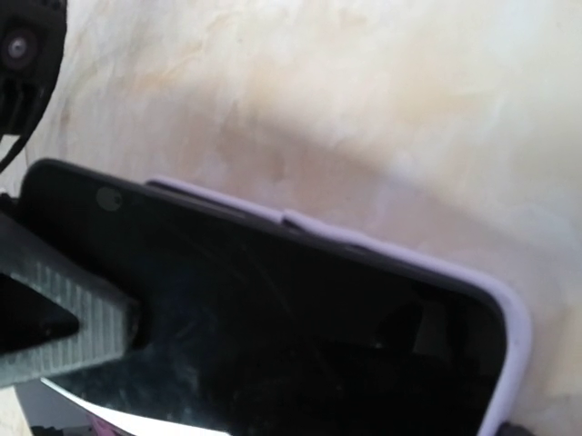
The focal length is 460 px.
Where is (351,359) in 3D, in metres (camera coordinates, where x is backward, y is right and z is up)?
(-0.098, 0.014, -0.031)

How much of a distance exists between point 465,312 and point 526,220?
0.026 metres

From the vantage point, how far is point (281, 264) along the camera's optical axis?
0.345ft

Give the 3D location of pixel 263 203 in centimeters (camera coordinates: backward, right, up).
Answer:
(-15.1, -0.8, 0.5)

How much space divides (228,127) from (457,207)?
91 millimetres

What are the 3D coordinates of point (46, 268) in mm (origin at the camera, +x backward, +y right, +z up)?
(-115, -64, -13)

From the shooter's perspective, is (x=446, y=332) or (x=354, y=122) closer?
(x=446, y=332)

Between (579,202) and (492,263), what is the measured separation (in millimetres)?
24

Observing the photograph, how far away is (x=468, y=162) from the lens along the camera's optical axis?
107mm

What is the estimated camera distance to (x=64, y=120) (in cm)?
27.5

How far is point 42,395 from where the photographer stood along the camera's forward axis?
0.236 meters

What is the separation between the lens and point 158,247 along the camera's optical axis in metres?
0.117

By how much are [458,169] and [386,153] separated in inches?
0.84

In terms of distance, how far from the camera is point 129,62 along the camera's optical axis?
0.224m

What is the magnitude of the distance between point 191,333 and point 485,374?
0.228 feet

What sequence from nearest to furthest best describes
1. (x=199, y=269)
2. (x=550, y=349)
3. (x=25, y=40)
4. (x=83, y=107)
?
(x=550, y=349) < (x=199, y=269) < (x=25, y=40) < (x=83, y=107)

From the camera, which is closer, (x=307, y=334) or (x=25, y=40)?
(x=307, y=334)

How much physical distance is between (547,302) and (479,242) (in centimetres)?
2.1

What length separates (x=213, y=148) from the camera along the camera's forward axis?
0.171 m

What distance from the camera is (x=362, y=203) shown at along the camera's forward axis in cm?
12.6

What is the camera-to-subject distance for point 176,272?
115mm

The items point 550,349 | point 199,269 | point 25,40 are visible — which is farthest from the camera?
point 25,40

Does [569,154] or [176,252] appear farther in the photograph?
[176,252]
